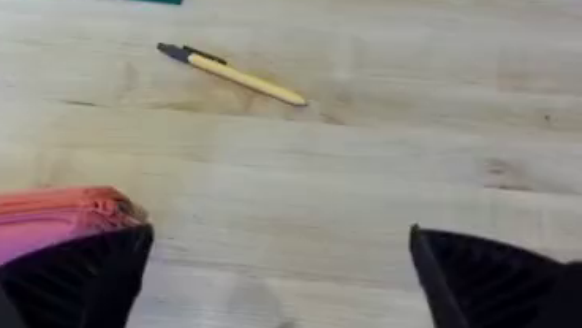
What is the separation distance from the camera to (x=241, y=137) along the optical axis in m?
0.499

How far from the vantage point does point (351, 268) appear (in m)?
0.452

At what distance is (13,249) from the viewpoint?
39.0 centimetres

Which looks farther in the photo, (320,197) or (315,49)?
(315,49)

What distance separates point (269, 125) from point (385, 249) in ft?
0.472

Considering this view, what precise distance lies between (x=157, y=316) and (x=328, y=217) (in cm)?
15.5

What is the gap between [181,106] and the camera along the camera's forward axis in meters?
0.512

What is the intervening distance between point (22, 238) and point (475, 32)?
16.33 inches

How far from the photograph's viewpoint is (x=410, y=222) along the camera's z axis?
1.526 ft

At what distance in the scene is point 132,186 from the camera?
0.483 metres

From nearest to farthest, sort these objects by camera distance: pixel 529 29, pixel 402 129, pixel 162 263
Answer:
pixel 162 263 < pixel 402 129 < pixel 529 29

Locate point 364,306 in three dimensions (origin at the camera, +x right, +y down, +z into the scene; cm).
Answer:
(5.6, 10.9, 44.0)

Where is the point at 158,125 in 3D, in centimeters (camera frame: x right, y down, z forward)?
(-11.6, -3.3, 50.5)

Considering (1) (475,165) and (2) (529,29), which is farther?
(2) (529,29)

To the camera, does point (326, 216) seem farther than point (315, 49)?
No

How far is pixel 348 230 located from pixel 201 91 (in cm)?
18.1

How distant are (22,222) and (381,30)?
0.344 metres

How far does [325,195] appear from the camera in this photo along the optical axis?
47.6 cm

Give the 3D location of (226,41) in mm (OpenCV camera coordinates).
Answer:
(-59, -112, 537)

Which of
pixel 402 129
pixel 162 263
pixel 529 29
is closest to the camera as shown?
pixel 162 263

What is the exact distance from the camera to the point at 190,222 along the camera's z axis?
0.470 m

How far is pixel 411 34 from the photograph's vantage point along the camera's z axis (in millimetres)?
535

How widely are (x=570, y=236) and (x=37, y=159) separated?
0.443 metres
